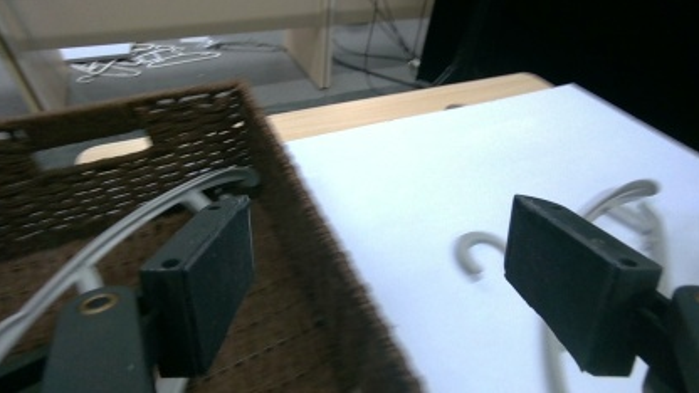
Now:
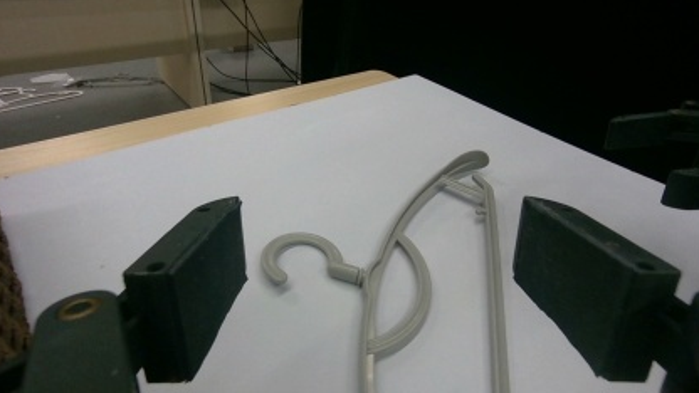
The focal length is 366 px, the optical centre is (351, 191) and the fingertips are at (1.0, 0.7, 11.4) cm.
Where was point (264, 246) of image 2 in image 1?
[454, 239]
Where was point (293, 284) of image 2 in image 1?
[484, 274]
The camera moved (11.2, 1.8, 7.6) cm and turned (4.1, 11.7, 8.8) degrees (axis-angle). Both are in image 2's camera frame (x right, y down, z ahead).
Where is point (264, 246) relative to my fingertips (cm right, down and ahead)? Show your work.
In image 1: (454, 239)
Lens distortion: small
Without the rotation = (454, 239) rotated by (-4.1, -11.7, -8.8) degrees = (385, 253)
Parallax in x = 385 − 264 = 121 px
Pixels from centre = 385 − 351 = 34 px
Depth = (focal length × move right − pixels from centre × move ahead) ÷ parallax = (366 × 11.2 − 34 × 7.6) ÷ 121 = (4099.2 − 258.4) ÷ 121 = 3840.8 ÷ 121 = 31.7 cm
Right of the camera = (x − centre x) × depth ÷ focal length = (264 − 351) × 31.7 ÷ 366 = -7.5 cm
Down from the camera = (y − centre y) × depth ÷ focal length = (246 − 191) × 31.7 ÷ 366 = 4.8 cm
Offset = (right, down, depth) − fingertips = (-7.5, 4.8, 31.7) − (1.0, 0.7, 11.4) = (-8.5, 4.1, 20.3) cm
Is that point where the fingertips would close? no
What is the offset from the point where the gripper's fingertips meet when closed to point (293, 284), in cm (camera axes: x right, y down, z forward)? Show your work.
In image 1: (484, 274)
Lens distortion: small
Without the rotation = (484, 274) rotated by (-4.1, -11.7, -8.8) degrees = (418, 282)
Parallax in x = 418 − 293 = 125 px
Pixels from centre = 418 − 351 = 67 px
Depth = (focal length × move right − pixels from centre × move ahead) ÷ parallax = (366 × 11.2 − 67 × 7.6) ÷ 125 = (4099.2 − 509.2) ÷ 125 = 3590 ÷ 125 = 28.7 cm
Right of the camera = (x − centre x) × depth ÷ focal length = (293 − 351) × 28.7 ÷ 366 = -4.5 cm
Down from the camera = (y − centre y) × depth ÷ focal length = (284 − 191) × 28.7 ÷ 366 = 7.3 cm
Offset = (right, down, depth) − fingertips = (-4.5, 7.3, 28.7) − (1.0, 0.7, 11.4) = (-5.5, 6.6, 17.3) cm
Is that point where the fingertips would close? no
